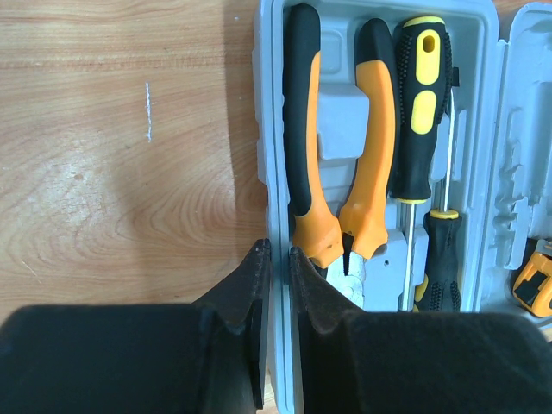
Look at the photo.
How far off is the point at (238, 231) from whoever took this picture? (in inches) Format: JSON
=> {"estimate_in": 6.2}
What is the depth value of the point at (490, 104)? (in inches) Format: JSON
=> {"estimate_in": 6.7}
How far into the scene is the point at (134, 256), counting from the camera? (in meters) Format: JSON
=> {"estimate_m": 0.143}
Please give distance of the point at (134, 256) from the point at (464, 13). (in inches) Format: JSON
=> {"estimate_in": 7.2}
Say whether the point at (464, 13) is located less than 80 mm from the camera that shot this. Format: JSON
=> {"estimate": false}
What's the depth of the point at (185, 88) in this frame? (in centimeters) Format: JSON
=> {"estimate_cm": 13.6}
